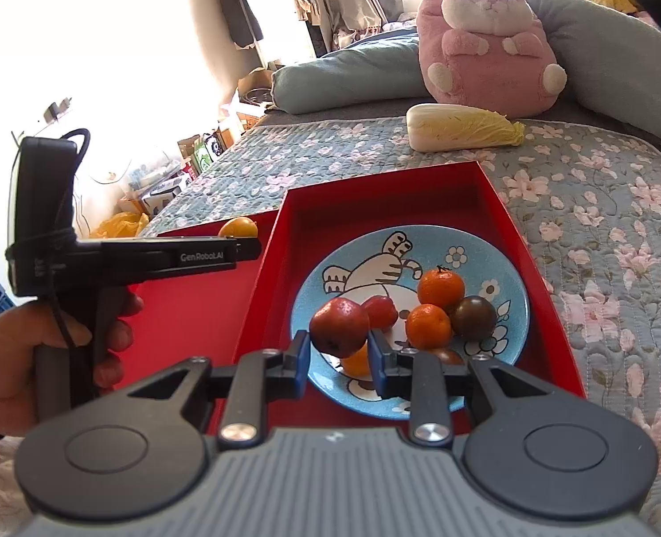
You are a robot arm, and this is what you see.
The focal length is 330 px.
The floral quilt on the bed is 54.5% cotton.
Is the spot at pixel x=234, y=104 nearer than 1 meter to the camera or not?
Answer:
No
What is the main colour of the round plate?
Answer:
The plate is mainly blue.
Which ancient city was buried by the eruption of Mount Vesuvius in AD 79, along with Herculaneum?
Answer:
Pompeii was buried by that eruption.
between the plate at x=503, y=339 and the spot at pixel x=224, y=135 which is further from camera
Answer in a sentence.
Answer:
Ranking the plate at x=503, y=339 and the spot at pixel x=224, y=135 by depth, the farther comes out as the spot at pixel x=224, y=135.
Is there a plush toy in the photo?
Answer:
Yes, there is.
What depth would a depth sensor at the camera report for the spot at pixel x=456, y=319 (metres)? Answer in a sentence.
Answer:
The spot at pixel x=456, y=319 lies at roughly 0.24 meters from the camera.
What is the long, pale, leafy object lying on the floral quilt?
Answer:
It is a napa cabbage.
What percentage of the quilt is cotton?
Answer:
The quilt is 54.5% cotton.
